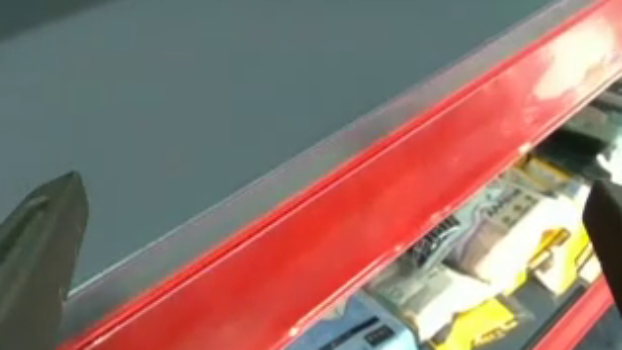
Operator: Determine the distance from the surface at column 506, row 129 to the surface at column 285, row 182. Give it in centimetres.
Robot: about 10.8 cm
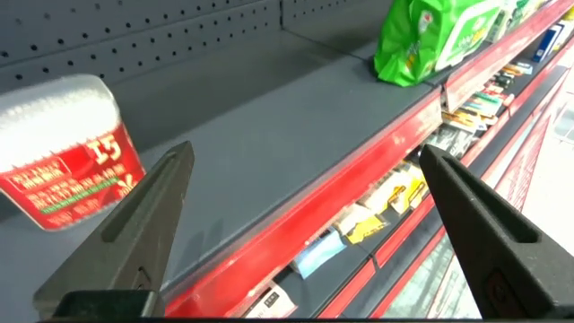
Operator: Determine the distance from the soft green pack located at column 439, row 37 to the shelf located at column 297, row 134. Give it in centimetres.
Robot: about 19.2 cm
